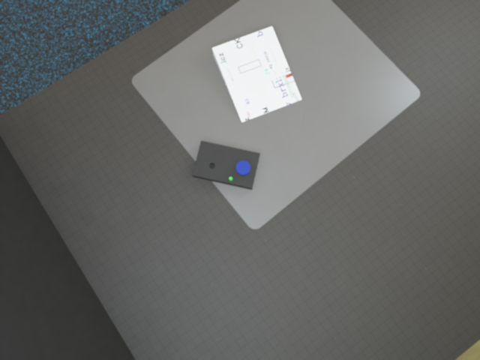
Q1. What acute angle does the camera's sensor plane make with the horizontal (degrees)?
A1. 13

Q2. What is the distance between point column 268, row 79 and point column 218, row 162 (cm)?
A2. 21.5

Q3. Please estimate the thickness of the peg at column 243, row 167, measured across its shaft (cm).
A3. 2.9

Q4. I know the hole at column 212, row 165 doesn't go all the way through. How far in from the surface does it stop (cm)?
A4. 0.9

